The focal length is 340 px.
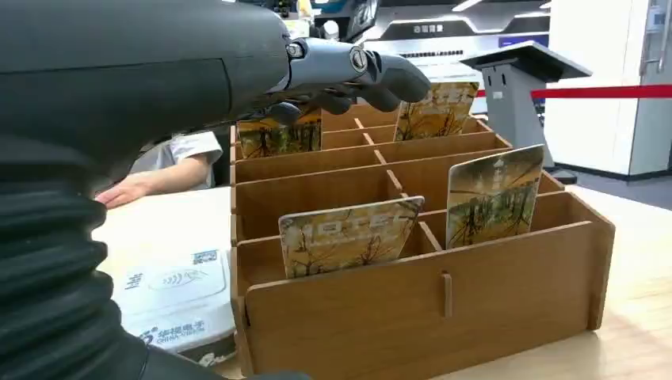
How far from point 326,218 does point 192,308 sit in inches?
5.41

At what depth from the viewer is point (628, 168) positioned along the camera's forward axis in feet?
7.324

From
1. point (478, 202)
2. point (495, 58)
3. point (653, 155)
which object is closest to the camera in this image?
point (478, 202)

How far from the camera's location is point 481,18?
4.616m

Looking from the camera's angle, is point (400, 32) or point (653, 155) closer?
point (653, 155)

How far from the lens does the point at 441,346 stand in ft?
0.565

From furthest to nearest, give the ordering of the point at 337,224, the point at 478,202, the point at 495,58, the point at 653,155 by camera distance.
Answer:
the point at 653,155 > the point at 495,58 > the point at 478,202 > the point at 337,224

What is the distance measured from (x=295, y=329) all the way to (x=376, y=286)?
0.136 feet

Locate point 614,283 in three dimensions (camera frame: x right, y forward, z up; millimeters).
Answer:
(191, 235, -64)

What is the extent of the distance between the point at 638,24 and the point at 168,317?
2951 millimetres

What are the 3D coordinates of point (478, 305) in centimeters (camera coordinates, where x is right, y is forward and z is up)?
(6.9, 17.1, -5.7)

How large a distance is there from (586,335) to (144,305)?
265 mm

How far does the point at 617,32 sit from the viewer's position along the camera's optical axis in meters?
2.219

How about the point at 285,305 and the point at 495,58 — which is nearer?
the point at 285,305

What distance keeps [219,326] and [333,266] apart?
3.51 inches

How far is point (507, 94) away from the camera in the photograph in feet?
4.191

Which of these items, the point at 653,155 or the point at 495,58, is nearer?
the point at 495,58

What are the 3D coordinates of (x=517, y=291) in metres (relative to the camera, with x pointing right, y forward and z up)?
(0.091, 0.175, -0.052)

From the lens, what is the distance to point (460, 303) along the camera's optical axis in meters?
0.169

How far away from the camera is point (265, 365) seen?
0.155 m

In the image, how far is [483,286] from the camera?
169mm

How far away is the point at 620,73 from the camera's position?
7.266 ft
